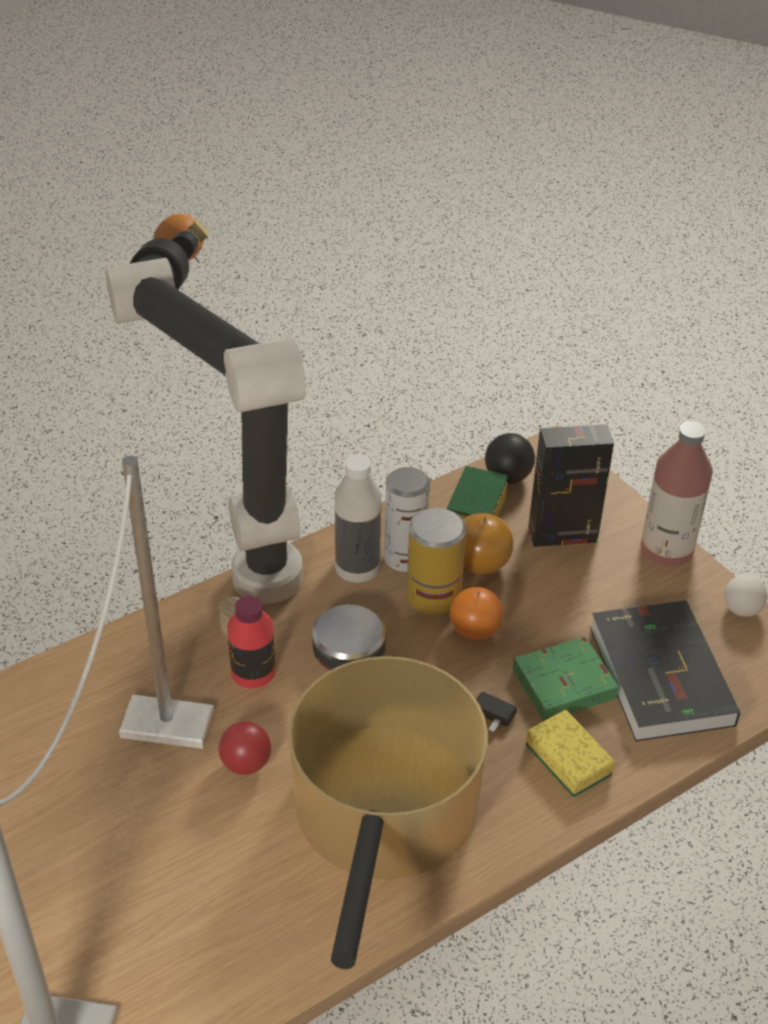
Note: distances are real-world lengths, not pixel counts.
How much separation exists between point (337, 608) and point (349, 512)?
113 mm

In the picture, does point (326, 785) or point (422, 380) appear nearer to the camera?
point (326, 785)

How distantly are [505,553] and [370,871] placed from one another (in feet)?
1.725

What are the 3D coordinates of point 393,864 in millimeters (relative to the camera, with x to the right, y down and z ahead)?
(9, 351, 1393)

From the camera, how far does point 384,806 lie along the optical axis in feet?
4.827

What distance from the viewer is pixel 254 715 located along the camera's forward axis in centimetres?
156.2

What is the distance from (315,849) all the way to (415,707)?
0.190 metres

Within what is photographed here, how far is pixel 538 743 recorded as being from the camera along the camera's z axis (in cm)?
150.9

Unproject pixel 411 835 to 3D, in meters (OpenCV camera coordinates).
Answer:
(0.027, 0.315, 1.360)

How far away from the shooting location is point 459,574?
1.645 meters

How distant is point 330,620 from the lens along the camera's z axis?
162.1 cm

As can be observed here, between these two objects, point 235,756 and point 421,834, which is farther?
point 235,756

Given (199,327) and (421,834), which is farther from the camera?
(199,327)

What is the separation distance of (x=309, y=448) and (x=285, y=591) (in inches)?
52.85

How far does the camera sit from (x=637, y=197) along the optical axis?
12.411 ft

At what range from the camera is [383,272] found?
11.476 feet

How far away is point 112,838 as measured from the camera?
1.442m

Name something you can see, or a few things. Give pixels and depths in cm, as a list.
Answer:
- bottle (357, 522): 164.6 cm
- ball (244, 748): 146.6 cm
